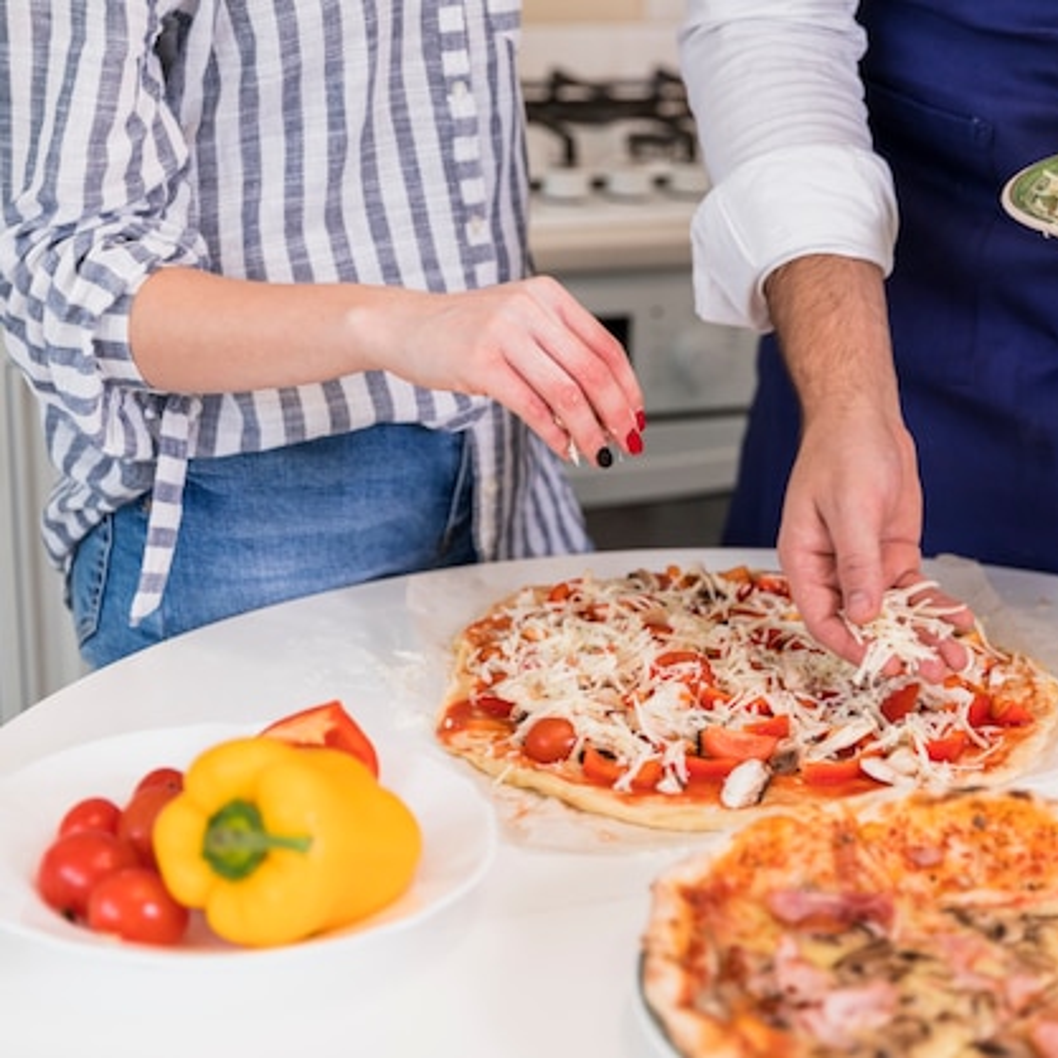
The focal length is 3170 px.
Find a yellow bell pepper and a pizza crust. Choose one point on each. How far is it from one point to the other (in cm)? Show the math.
Yellow bell pepper: pixel (285, 841), depth: about 128.8 cm
Pizza crust: pixel (706, 633), depth: about 165.5 cm
Offset in the image plane: about 17.7 cm
Depth offset = 165.5 - 128.8 = 36.7 cm
Straight-line distance = sqrt(offset in the image plane^2 + depth offset^2) = sqrt(17.7^2 + 36.7^2) = 40.7 cm
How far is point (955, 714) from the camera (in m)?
1.577
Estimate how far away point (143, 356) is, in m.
1.598
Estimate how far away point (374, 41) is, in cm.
173.3
